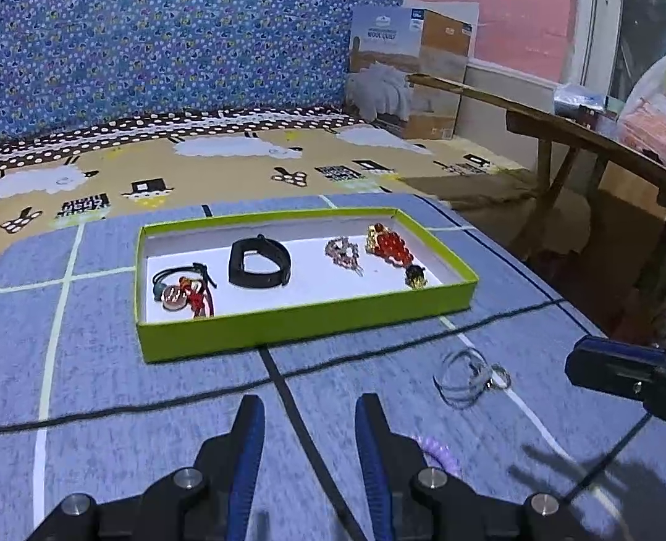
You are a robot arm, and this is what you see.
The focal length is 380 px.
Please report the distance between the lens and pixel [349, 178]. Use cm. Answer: 83.0cm
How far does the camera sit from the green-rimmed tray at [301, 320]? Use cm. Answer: 26.0cm
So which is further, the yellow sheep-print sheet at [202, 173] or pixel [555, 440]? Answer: the yellow sheep-print sheet at [202, 173]
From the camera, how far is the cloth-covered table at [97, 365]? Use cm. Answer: 21.8cm
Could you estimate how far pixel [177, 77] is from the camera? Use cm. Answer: 117.6cm
